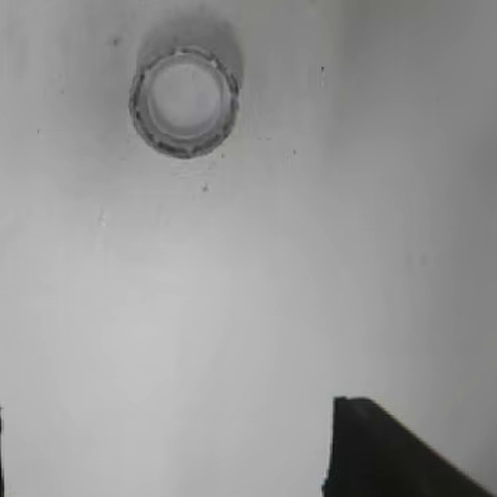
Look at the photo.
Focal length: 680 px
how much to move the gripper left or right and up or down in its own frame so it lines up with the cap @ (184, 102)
0.7 centimeters to the right and 4.6 centimeters up

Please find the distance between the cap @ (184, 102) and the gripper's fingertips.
approx. 11.0 centimeters

